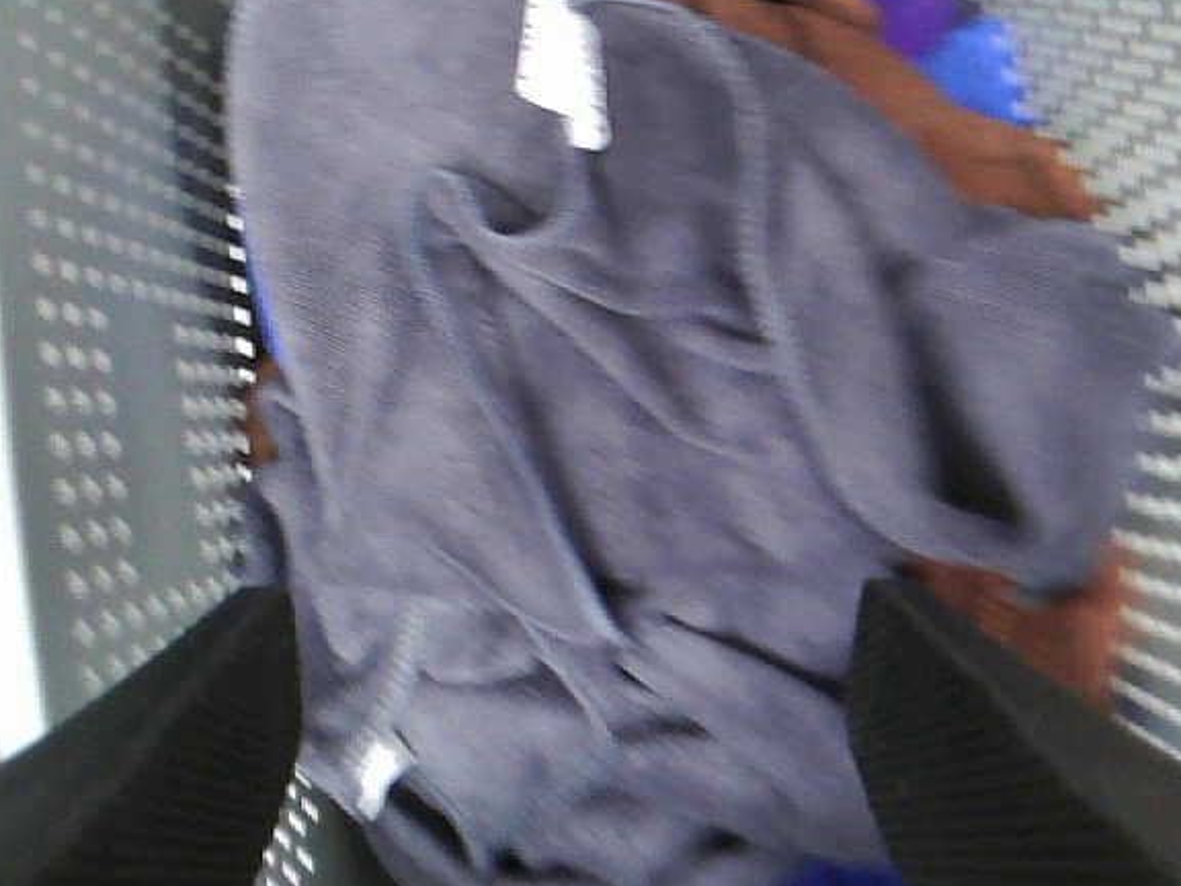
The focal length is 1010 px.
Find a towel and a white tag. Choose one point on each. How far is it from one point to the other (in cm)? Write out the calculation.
Towel: pixel (616, 415), depth ≈ 28.2 cm
White tag: pixel (558, 66), depth ≈ 23.8 cm
Offset across the image ≈ 8.4 cm
Depth offset = 28.2 - 23.8 = 4.4 cm
Distance = √(offset across the image² + depth offset²) = √(8.4² + 4.4²) = 9.5 cm
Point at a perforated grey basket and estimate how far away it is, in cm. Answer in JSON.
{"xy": [105, 353], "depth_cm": 25.2}
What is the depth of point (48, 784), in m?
0.08
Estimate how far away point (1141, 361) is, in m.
0.22
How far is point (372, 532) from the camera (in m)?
0.28
